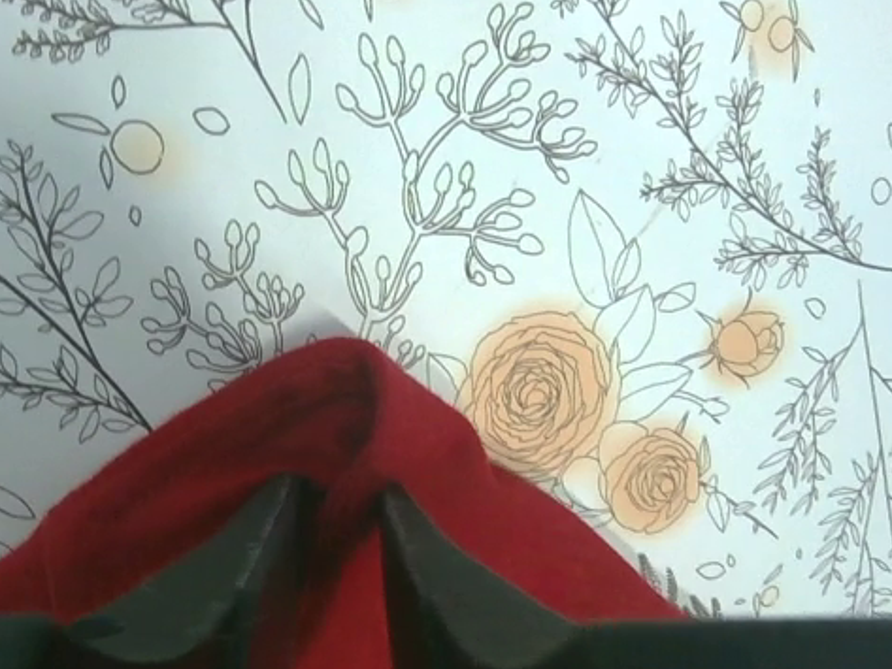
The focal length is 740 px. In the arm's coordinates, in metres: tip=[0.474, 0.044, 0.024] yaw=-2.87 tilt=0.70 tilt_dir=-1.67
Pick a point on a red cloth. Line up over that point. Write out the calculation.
Red cloth: pixel (332, 413)
Going straight down, the gripper lands at: (334, 495)
Error right in the image ≈ 0.000 m
Error up in the image ≈ 0.016 m
Image right, in the arm's axes = (cos(yaw), sin(yaw)) = (cos(-2.87), sin(-2.87)) = (-0.963, -0.268)
Image up, in the arm's axes = (-sin(yaw), cos(yaw)) = (0.268, -0.963)
Move = error right × image right + error up × image up = 0.000 × (-0.963, -0.268) + 0.016 × (0.268, -0.963) = (0.004, -0.015) m
New position = tip + move = (0.474, 0.044) + (0.004, -0.015) = (0.478, 0.029) m
Distance to move = √(0.004² + (-0.015)²) = 0.016 m
Already lined up (within 0.02 m)? 0.016 < 0.02, so yes
